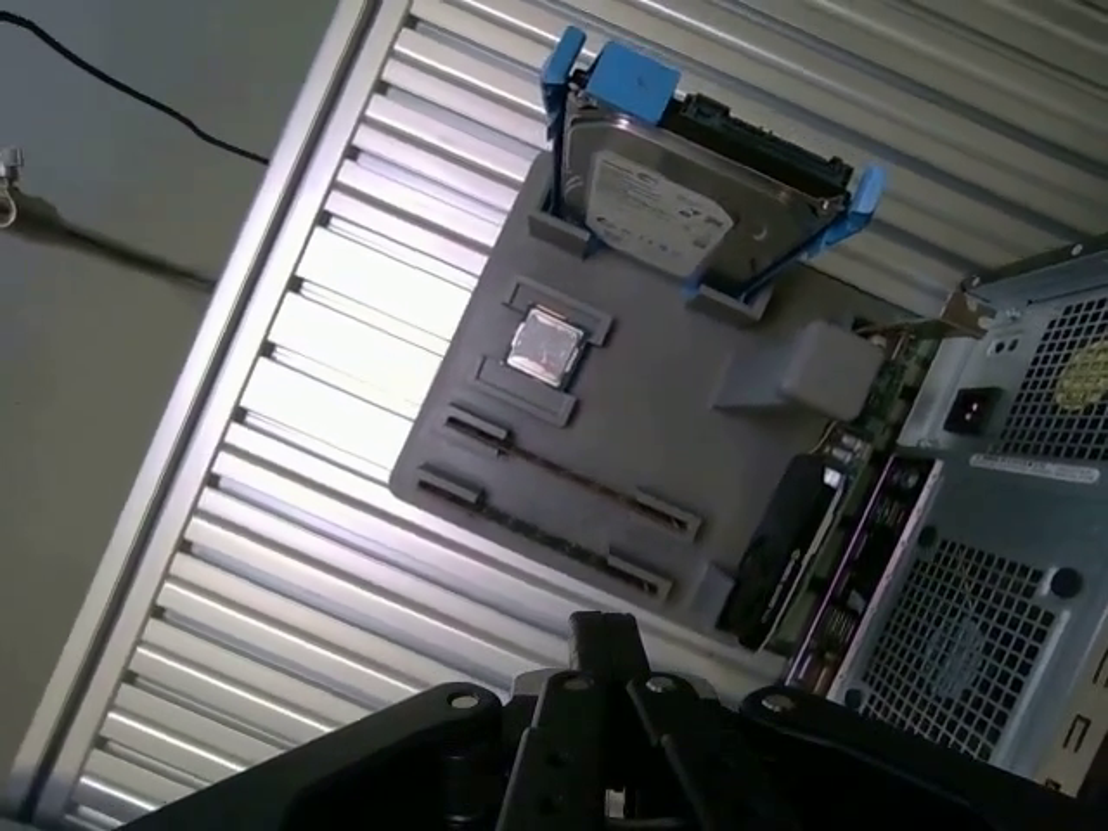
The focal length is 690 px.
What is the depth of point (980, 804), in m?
0.079
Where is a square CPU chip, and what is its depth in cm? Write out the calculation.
Pixel: (544, 354)
Opposite edges: (517, 332), (576, 362)
Apparent span = sqrt((576 - 517)^2 + (362 - 332)^2) = 66 px
Actual span ≈ 3.4 cm
Distance from the camera = focal length * actual span / apparent span = 690 * 3.4 / 66 = 35.5 cm
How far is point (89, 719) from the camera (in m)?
0.378
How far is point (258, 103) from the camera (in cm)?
114.7
